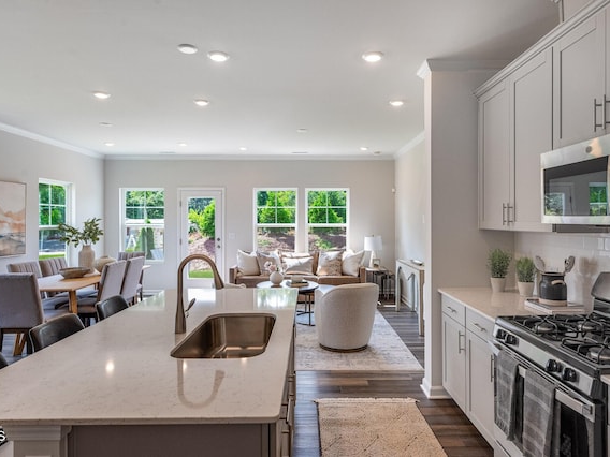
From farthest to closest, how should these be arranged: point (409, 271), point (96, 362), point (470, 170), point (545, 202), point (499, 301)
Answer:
point (409, 271)
point (470, 170)
point (499, 301)
point (545, 202)
point (96, 362)

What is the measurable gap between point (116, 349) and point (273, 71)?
254cm

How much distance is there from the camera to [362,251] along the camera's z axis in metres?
7.33

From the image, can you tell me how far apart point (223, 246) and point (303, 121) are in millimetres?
3534

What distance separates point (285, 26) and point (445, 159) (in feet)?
5.17

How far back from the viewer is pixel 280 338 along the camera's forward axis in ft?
5.87

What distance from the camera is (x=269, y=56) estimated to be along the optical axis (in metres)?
3.06

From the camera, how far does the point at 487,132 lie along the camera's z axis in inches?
120

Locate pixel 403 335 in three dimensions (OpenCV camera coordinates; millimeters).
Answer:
(1233, 1340, 5014)

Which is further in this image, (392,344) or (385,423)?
(392,344)

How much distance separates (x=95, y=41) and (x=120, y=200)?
542 centimetres

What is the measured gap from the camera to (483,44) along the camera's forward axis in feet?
9.46

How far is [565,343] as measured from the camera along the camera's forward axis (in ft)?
5.43

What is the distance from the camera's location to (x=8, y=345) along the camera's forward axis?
4.64 metres

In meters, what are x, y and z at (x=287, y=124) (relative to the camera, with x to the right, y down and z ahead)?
(-0.23, -1.34, 5.20)

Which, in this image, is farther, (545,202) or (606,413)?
(545,202)

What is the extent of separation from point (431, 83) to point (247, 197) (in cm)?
505

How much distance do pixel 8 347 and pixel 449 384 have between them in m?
4.71

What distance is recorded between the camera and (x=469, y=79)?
10.5 ft

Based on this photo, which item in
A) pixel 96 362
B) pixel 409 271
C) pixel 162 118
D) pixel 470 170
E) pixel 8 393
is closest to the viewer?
pixel 8 393

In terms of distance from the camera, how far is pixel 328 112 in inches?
181

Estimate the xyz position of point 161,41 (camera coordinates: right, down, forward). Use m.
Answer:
(-0.99, -1.30, 2.81)
